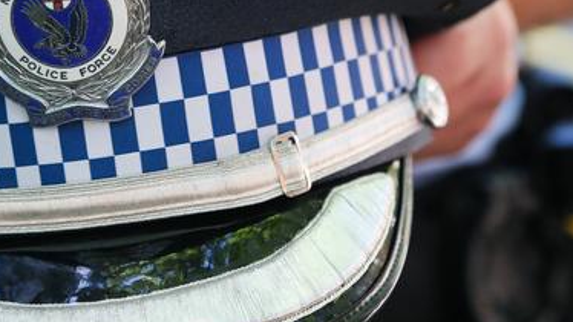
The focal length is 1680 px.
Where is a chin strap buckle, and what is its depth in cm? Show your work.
Location: (278, 158)
Edge pixels: (281, 134), (299, 195)
Size in pixels = sqrt((299 - 281)^2 + (195 - 134)^2) = 64 px
Actual size: about 2.0 cm
Depth = focal length * actual size / size in pixels = 1680 * 2.0 / 64 = 52.5 cm
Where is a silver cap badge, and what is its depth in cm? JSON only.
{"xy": [66, 25], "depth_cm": 49.5}
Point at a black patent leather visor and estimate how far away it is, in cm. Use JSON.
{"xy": [132, 298], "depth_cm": 50.2}
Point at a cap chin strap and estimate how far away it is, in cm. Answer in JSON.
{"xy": [143, 192], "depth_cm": 50.5}
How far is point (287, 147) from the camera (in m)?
0.51
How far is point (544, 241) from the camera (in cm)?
72.3
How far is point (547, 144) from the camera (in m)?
0.72
